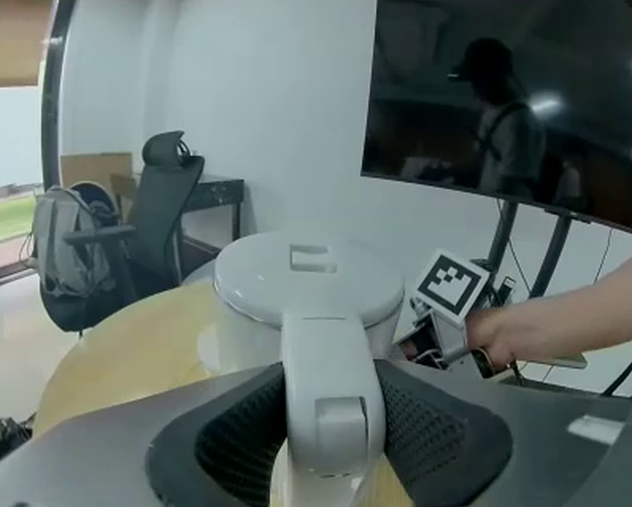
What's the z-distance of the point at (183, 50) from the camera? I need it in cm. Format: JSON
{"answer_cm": 136.2}

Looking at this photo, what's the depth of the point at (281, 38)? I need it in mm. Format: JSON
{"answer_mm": 1044}

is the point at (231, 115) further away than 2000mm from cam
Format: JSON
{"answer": false}

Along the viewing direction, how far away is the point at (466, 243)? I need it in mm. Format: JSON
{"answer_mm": 993}

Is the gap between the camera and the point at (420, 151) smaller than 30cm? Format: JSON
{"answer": false}

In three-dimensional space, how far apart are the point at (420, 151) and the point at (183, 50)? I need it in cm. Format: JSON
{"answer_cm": 201.7}

